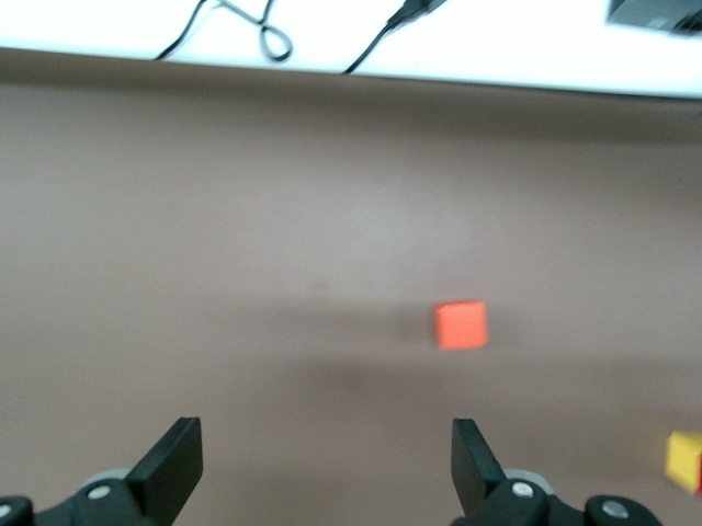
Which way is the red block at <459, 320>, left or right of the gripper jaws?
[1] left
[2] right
2
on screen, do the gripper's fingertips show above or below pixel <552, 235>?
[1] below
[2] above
1
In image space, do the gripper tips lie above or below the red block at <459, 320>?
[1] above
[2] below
2
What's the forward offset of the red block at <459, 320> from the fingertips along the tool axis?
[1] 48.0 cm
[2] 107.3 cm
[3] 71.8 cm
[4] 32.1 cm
4
